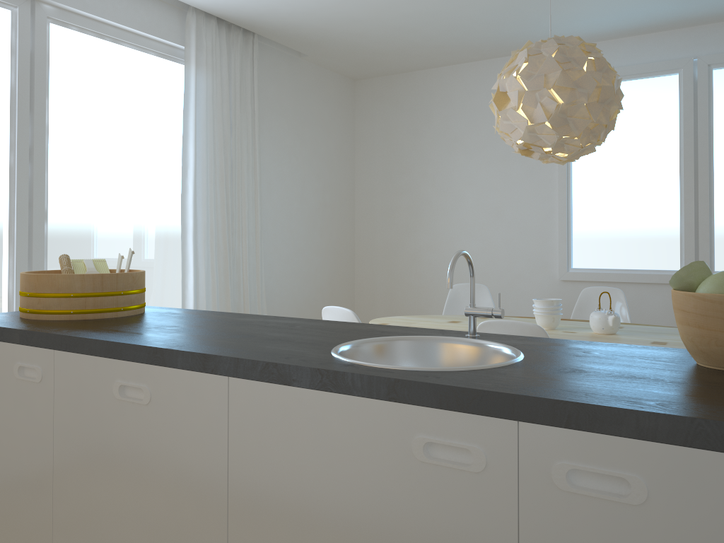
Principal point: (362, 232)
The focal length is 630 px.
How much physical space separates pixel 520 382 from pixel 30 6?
133 inches

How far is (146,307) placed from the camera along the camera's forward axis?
222cm

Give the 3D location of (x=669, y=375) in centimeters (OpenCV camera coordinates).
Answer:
(54, 25, 110)

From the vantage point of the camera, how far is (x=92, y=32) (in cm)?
360

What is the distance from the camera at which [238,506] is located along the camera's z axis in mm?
1253

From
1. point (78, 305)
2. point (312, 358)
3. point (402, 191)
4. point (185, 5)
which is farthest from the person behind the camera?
point (402, 191)

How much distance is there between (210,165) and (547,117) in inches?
88.2

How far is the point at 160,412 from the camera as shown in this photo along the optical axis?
1.38 metres

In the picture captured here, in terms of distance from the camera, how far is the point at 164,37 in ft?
13.0

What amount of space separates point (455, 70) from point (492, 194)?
112 centimetres

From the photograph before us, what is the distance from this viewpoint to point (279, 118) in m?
4.92

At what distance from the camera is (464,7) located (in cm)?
404

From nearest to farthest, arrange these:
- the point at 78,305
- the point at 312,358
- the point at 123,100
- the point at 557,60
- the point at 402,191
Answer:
1. the point at 312,358
2. the point at 78,305
3. the point at 557,60
4. the point at 123,100
5. the point at 402,191

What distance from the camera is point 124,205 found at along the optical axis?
3794 millimetres

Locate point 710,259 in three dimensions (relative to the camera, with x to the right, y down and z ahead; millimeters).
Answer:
(2389, 191, 4285)

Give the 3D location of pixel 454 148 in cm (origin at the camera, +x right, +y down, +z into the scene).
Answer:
(79, -71, 533)

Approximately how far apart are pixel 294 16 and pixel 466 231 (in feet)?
7.31

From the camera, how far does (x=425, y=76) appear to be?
5482 mm

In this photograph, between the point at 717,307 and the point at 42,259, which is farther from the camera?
the point at 42,259

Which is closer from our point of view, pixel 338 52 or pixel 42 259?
pixel 42 259

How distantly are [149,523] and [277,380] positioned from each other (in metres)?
0.51

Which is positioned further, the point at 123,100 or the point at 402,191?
the point at 402,191

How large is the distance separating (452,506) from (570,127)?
2.31m
